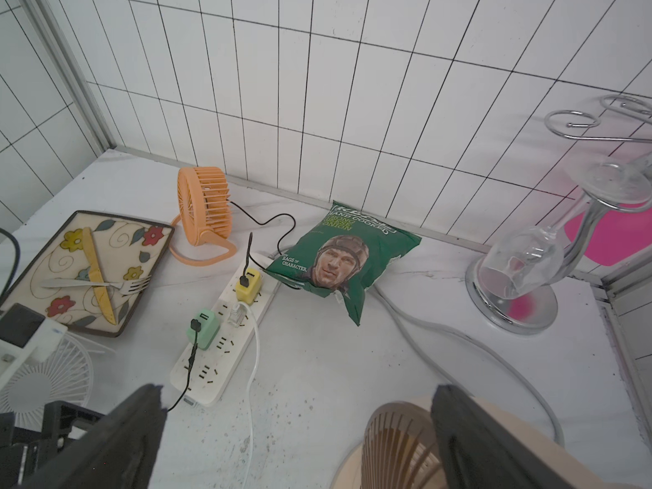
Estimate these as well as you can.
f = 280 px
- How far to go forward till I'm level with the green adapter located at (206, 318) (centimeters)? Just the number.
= 24.6
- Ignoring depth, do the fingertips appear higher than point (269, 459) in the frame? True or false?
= true
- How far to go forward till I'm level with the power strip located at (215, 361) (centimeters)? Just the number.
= 22.6
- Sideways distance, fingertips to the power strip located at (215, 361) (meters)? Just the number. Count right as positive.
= -0.130
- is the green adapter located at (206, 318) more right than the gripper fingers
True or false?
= false
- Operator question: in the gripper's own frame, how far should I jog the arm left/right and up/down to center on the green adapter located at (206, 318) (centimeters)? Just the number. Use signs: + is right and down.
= (-14.0, 18.4)
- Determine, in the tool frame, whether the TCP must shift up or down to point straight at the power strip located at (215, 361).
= down
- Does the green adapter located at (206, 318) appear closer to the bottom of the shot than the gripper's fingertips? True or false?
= false
